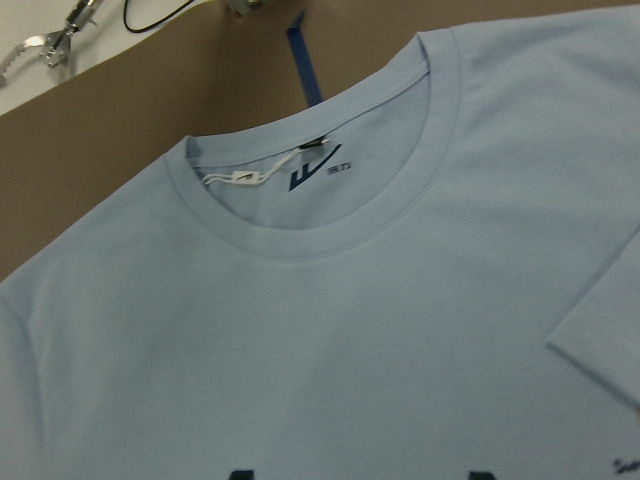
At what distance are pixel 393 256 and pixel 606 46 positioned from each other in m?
0.16

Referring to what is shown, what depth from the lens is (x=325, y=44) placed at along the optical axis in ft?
0.99

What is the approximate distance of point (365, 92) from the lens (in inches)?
11.01

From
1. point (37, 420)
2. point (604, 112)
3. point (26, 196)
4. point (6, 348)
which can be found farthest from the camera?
point (26, 196)

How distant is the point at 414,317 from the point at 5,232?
305 mm

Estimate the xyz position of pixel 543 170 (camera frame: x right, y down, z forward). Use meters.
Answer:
(0.111, -0.034, 0.231)

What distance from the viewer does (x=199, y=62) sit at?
331 millimetres

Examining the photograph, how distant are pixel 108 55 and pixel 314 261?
43.0cm

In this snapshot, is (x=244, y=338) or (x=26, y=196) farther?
(x=26, y=196)

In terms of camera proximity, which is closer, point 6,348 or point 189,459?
point 189,459

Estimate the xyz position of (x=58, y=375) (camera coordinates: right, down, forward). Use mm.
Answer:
(-163, 85, 286)

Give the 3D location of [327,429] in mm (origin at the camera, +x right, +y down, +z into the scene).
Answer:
(3, 93, 226)

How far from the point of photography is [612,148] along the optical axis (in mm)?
224

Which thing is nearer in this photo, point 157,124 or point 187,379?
point 187,379

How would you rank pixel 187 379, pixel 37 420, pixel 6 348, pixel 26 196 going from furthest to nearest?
pixel 26 196, pixel 6 348, pixel 37 420, pixel 187 379

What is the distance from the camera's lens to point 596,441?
0.19m

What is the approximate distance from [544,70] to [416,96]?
0.224 feet

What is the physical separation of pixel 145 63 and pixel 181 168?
10.4 centimetres

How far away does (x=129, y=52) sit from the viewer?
1.173 ft

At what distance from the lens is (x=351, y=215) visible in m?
0.26

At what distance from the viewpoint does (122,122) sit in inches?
13.32

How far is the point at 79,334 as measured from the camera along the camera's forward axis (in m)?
0.29

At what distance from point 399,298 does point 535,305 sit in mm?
63
